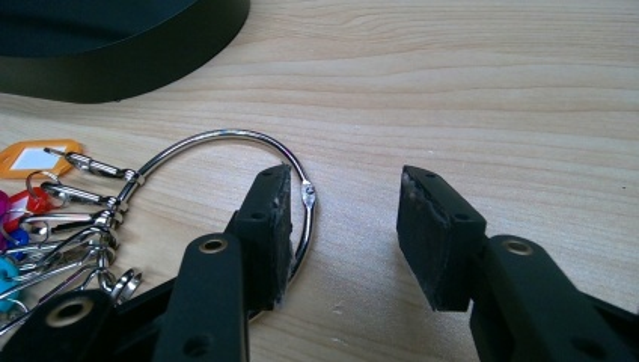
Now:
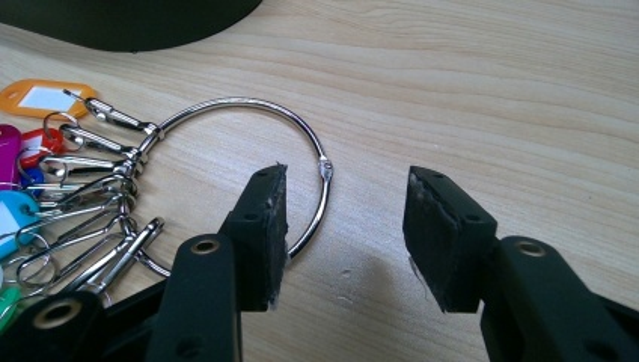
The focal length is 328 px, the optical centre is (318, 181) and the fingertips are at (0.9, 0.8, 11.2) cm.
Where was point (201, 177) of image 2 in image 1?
[182, 219]
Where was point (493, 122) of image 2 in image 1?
[495, 117]
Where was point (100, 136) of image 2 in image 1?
[78, 189]
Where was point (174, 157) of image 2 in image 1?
[154, 201]
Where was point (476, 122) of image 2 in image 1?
[476, 120]
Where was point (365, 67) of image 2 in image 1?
[348, 79]
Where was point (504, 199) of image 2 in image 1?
[516, 203]
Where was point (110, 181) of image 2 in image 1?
[88, 235]
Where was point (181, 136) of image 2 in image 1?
[162, 178]
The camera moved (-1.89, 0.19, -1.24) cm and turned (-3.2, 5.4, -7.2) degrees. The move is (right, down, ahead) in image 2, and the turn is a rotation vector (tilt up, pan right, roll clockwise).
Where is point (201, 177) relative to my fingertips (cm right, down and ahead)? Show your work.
Match in image 1: (182, 219)
Lens distortion: small
Without the rotation = (182, 219) rotated by (3.2, -5.4, 7.2) degrees = (142, 182)
Shift in x = 142 - 201 = -59 px
Pixels from centre = 142 - 318 = -176 px
Depth = (focal length * move right - pixels from centre * move ahead) / shift = (328 * (-1.89) - (-176) * (-1.24)) / (-59) = (-619.92 - 218.24) / (-59) = -838.16 / (-59) = 14.2 cm
Right of the camera = (x - centre x) * depth / focal length = (201 - 318) * 14.2 / 328 = -5.1 cm
Down from the camera = (y - centre y) * depth / focal length = (177 - 181) * 14.2 / 328 = -0.2 cm
Offset = (right, down, depth) - fingertips = (-5.1, -0.2, 14.2) - (0.9, 0.8, 11.2) = (-6.0, -1.0, 3.0) cm
Between the fingers? no
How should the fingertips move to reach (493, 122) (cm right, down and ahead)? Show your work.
Match in image 1: (495, 117)
Lens distortion: small
Without the rotation = (495, 117) rotated by (3.2, -5.4, 7.2) degrees = (466, 121)
Shift in x = 466 - 493 = -27 px
Pixels from centre = 466 - 318 = 148 px
Depth = (focal length * move right - pixels from centre * move ahead) / shift = (328 * (-1.89) - 148 * (-1.24)) / (-27) = (-619.92 - (-183.52)) / (-27) = -436.4 / (-27) = 16.2 cm
Right of the camera = (x - centre x) * depth / focal length = (493 - 318) * 16.2 / 328 = 8.6 cm
Down from the camera = (y - centre y) * depth / focal length = (122 - 181) * 16.2 / 328 = -2.9 cm
Offset = (right, down, depth) - fingertips = (8.6, -2.9, 16.2) - (0.9, 0.8, 11.2) = (7.7, -3.7, 5.0) cm
Between the fingers? no
